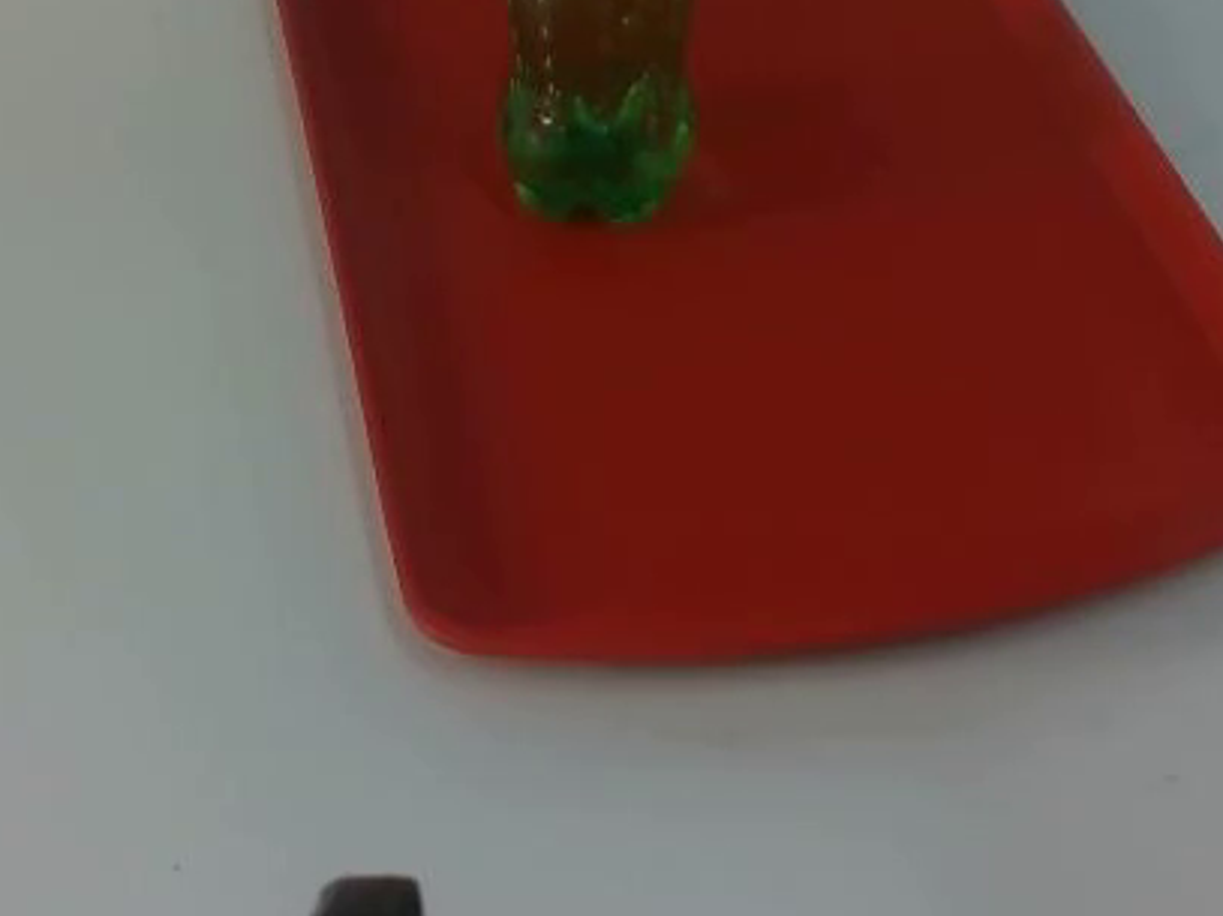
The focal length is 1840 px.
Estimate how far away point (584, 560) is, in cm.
49.2
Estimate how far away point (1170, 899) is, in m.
0.426
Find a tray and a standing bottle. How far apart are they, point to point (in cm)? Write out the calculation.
Tray: pixel (851, 464), depth ≈ 50.9 cm
Standing bottle: pixel (599, 10), depth ≈ 51.4 cm
Offset across the image ≈ 14.4 cm
Depth offset = 51.4 − 50.9 = 0.5 cm
Straight-line distance = √(offset across the image² + depth offset²) = √(14.4² + 0.5²) = 14.4 cm
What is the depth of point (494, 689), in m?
0.470
